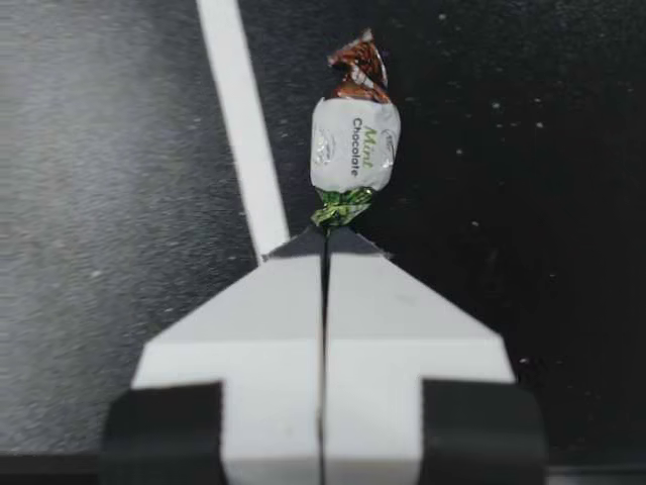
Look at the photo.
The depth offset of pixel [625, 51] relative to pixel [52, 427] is -25 mm.
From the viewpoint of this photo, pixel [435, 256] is 166 mm away.
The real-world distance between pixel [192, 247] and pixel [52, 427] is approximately 66 mm.
